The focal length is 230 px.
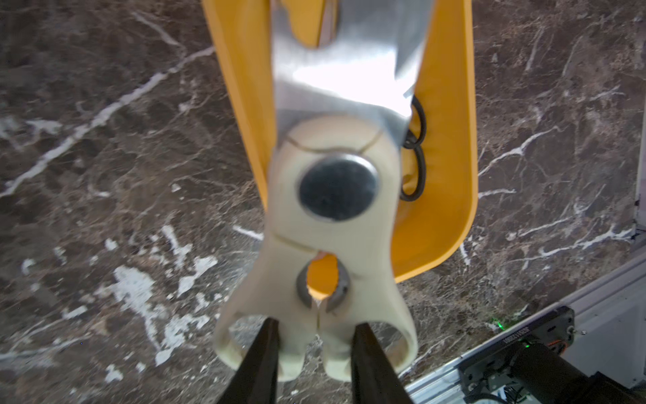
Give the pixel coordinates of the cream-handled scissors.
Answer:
(332, 210)

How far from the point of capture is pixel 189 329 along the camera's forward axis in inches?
8.81

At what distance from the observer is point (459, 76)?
0.538ft

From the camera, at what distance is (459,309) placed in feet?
0.99

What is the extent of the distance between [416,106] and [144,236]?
264 mm

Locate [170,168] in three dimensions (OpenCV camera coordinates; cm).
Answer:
(-12.2, -2.5, 19.0)

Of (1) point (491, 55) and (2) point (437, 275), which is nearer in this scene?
(1) point (491, 55)

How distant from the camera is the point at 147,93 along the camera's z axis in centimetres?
17.5

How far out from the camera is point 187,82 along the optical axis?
179mm

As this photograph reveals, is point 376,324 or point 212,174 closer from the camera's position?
point 212,174

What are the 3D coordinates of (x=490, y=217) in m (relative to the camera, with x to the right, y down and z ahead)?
(0.214, 0.019, 0.277)

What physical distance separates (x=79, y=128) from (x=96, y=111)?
1.8 cm

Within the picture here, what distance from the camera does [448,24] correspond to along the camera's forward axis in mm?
160

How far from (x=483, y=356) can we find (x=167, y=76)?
1.592 feet

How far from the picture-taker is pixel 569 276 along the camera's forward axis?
1.099 ft

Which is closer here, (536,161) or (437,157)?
(437,157)

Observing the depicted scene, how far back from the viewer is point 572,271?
0.33 m

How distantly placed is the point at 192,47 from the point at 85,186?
5.25 inches
